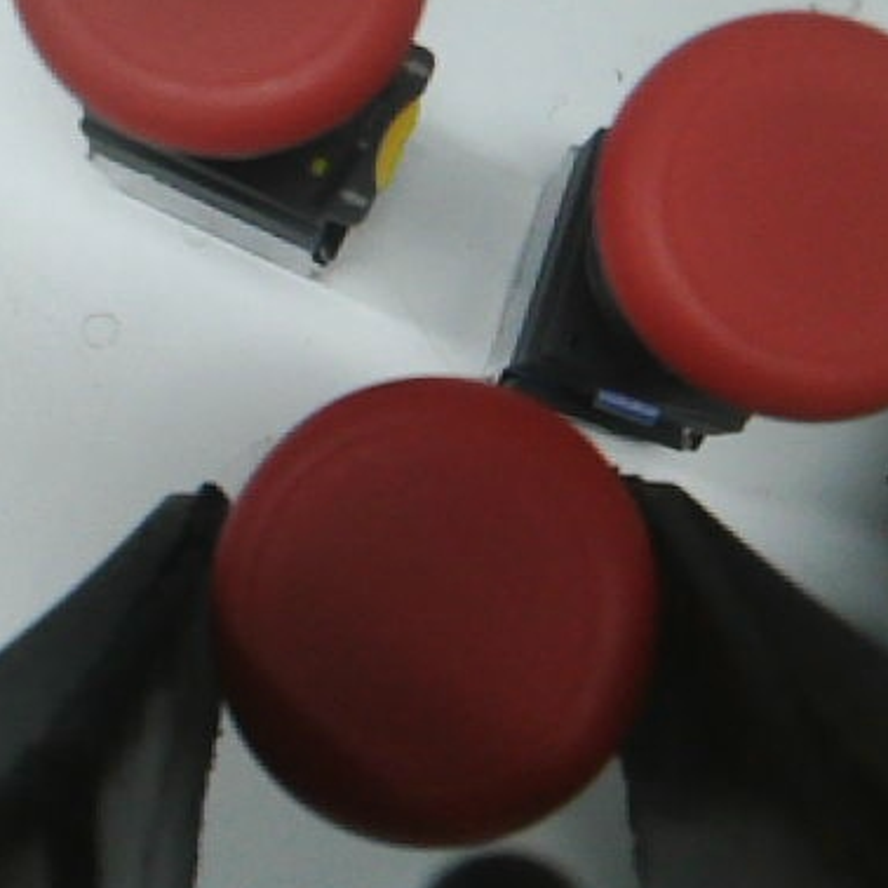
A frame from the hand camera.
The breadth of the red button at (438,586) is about 3.9 centimeters.
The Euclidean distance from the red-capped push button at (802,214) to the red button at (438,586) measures 4.6 centimeters.
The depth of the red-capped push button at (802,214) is 10.4 centimeters.
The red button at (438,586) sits 10.0 centimeters from the camera.
